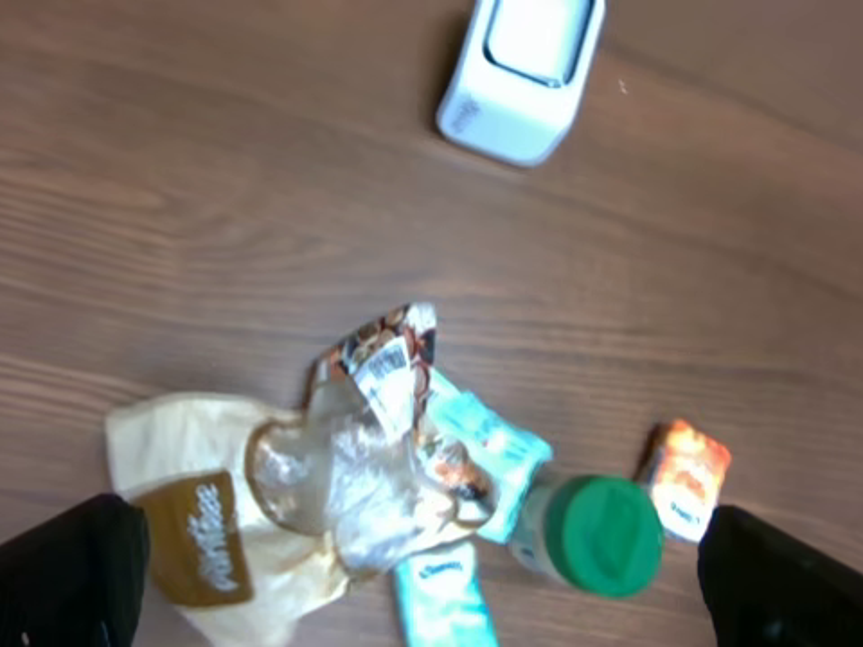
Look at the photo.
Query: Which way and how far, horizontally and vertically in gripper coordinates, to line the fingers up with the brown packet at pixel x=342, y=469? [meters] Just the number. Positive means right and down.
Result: [-0.042, 0.140]
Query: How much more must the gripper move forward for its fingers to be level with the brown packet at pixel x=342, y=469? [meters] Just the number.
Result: 0.182
